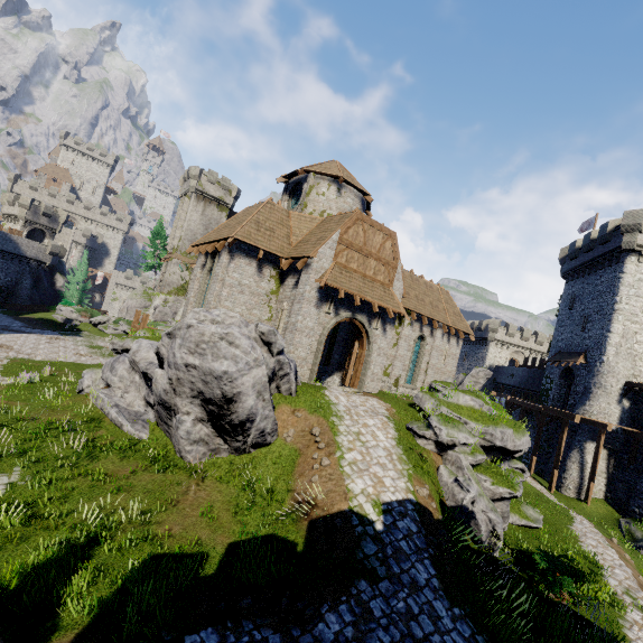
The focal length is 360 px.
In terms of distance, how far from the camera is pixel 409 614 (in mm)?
7665

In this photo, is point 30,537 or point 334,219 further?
point 334,219

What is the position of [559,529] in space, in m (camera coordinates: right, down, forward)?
(11.93, 10.39, 17.25)

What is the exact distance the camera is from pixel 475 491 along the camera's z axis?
1262 centimetres

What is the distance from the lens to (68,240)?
245 ft

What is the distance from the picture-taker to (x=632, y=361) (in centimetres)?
2701

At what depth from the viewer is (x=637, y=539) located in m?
20.6

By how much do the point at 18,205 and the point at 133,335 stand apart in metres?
55.0

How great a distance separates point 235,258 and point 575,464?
28.4 metres

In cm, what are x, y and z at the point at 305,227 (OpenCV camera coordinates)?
(-88, -535, 2064)

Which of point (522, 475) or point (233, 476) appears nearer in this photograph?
point (233, 476)

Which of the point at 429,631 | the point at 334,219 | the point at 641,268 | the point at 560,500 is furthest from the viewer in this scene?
the point at 641,268

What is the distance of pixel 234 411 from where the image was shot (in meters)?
12.4

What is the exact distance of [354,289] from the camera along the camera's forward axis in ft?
59.2

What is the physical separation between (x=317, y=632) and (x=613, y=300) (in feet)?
108

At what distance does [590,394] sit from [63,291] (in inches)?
2721

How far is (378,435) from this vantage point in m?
14.2

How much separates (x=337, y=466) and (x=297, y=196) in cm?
1723

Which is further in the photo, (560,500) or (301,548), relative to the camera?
(560,500)

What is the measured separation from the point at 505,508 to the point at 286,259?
15389 mm

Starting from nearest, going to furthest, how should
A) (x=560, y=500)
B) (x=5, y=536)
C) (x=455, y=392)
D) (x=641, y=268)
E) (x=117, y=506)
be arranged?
1. (x=5, y=536)
2. (x=117, y=506)
3. (x=455, y=392)
4. (x=560, y=500)
5. (x=641, y=268)

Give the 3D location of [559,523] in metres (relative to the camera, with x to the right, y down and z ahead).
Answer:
(12.49, 10.58, 18.06)

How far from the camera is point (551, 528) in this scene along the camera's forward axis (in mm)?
17136
